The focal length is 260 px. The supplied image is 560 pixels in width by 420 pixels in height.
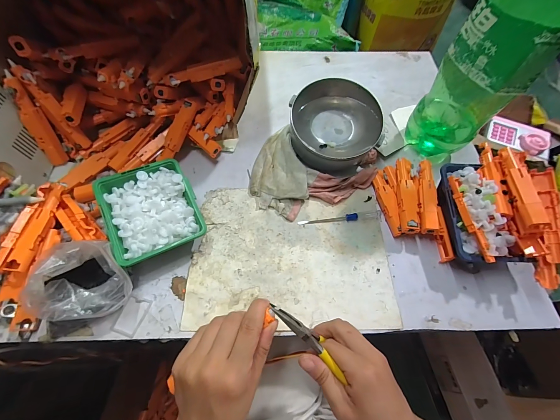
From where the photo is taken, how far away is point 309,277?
0.356 metres

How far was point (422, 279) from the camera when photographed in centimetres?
36.1

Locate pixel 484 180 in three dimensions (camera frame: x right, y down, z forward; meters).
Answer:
(0.275, -0.039, 0.347)

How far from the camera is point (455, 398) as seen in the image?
715 mm

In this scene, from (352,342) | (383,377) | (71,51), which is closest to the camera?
(383,377)

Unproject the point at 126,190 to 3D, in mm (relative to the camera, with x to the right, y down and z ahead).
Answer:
(-206, -26, 347)

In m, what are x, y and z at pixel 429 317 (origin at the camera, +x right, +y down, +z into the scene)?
(0.193, 0.139, 0.334)

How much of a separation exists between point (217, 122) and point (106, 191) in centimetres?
19.1

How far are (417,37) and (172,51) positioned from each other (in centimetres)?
94.4

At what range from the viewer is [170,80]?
38.6 cm

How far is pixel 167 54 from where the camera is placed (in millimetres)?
394

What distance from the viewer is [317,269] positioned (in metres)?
0.362

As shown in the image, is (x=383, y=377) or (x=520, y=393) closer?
(x=383, y=377)

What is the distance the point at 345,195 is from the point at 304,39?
431 mm

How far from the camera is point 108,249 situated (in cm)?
29.8

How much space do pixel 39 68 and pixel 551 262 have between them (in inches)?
28.56

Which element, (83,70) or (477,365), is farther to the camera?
(477,365)

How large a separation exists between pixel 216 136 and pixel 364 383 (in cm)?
37.7

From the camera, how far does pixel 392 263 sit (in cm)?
37.0

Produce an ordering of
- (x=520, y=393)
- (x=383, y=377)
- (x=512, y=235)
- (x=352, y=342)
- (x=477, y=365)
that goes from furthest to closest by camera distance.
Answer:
(x=520, y=393) > (x=477, y=365) > (x=512, y=235) > (x=352, y=342) > (x=383, y=377)

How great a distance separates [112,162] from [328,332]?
0.400m

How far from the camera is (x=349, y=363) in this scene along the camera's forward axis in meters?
0.231

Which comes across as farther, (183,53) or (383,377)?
(183,53)
